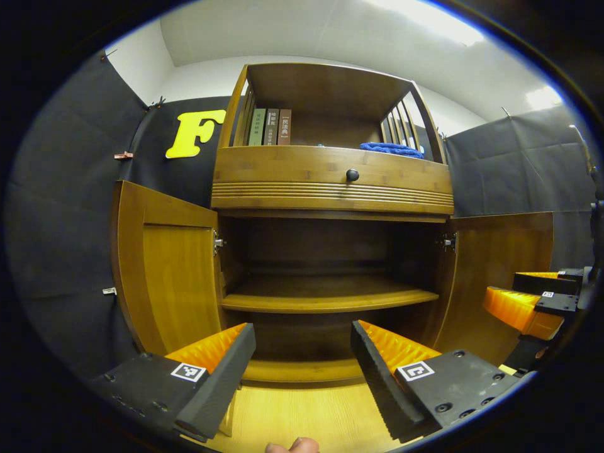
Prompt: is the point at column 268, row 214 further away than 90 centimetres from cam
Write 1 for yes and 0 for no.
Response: 0

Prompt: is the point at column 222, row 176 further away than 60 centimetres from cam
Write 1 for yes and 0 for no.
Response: 0

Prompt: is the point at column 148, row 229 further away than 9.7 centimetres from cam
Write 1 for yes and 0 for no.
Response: 1

